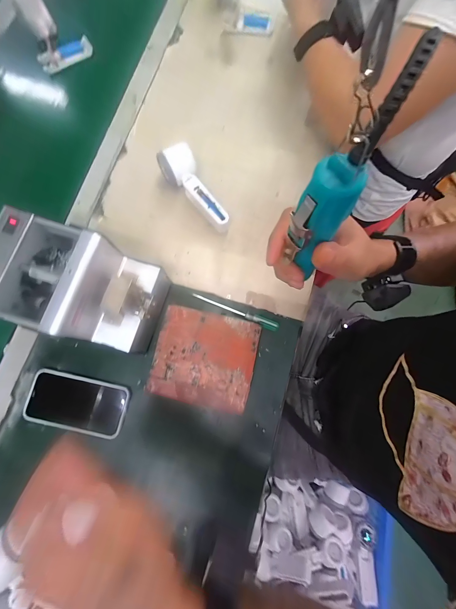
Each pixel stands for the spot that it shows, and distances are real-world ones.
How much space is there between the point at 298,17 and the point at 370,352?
56.6 centimetres

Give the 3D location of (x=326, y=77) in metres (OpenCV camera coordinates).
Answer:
(0.163, -0.377, 0.421)

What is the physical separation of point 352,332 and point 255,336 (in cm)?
24.1

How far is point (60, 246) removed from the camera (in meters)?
0.343

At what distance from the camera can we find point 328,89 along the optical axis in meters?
0.432

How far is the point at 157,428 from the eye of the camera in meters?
0.450

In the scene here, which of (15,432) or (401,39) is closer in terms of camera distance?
(401,39)

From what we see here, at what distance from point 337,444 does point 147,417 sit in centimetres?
35.3

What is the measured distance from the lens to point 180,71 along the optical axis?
516 mm

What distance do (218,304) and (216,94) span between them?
1.398 ft

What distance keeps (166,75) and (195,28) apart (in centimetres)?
11.9

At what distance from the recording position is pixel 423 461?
25.8 cm

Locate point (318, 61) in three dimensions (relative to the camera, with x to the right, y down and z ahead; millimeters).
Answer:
(145, -390, 407)

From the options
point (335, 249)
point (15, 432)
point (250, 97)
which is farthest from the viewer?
point (250, 97)

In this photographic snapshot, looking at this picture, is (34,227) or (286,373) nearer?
(34,227)

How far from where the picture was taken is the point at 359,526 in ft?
2.162

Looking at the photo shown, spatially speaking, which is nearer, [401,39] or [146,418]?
[401,39]

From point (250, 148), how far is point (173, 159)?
6.50 inches

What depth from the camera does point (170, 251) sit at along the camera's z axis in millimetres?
438

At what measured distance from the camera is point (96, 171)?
1.549 feet

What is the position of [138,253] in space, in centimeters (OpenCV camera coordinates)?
(-15.3, -8.7, 43.2)

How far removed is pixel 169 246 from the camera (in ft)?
1.444

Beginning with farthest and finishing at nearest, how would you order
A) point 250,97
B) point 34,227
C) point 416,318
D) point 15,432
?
point 250,97 → point 416,318 → point 15,432 → point 34,227
